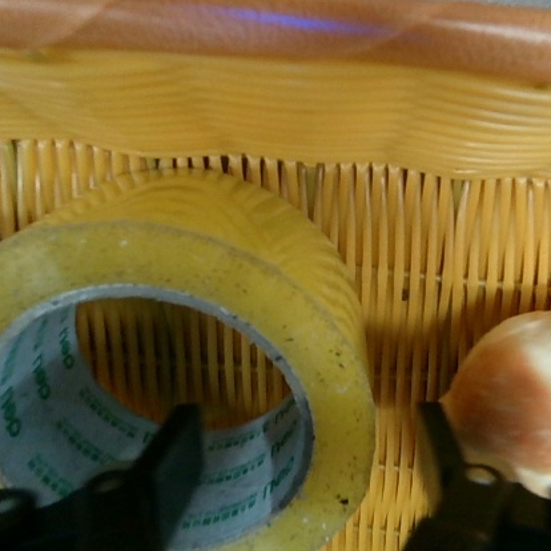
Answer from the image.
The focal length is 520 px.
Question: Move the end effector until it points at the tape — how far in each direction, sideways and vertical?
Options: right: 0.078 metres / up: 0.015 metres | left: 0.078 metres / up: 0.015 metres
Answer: left: 0.078 metres / up: 0.015 metres

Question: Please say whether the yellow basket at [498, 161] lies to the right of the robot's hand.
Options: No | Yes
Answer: Yes

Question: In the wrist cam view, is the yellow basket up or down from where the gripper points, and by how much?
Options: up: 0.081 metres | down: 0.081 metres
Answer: up: 0.081 metres

